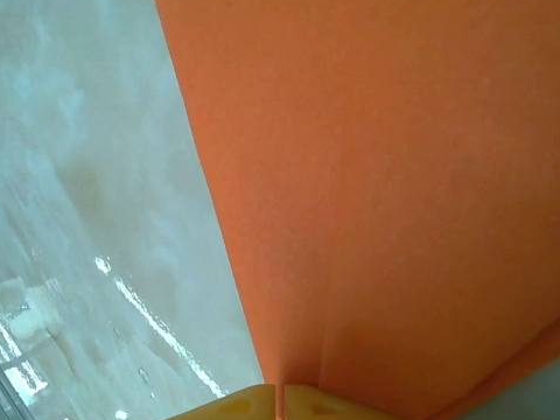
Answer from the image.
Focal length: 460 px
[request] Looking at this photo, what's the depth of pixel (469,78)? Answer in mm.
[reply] Approximately 56 mm.
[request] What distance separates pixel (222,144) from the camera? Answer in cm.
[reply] Approximately 8.6 cm.
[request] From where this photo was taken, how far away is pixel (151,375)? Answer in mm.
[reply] Approximately 130 mm.
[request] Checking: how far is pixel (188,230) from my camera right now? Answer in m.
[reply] Approximately 0.101 m.
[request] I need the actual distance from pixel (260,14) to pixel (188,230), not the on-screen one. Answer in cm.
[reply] Approximately 4.8 cm.
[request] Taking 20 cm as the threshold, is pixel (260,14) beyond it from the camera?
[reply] No.
